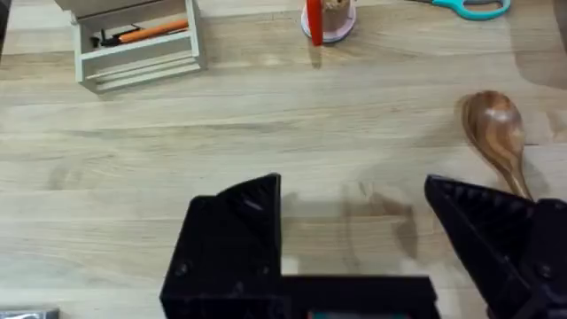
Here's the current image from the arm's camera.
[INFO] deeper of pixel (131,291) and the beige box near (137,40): The beige box near (137,40).
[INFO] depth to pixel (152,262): 0.44 m.
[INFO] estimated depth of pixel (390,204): 0.43 m.
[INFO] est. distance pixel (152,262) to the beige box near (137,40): 0.34 m.
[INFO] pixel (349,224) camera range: 0.43 m.
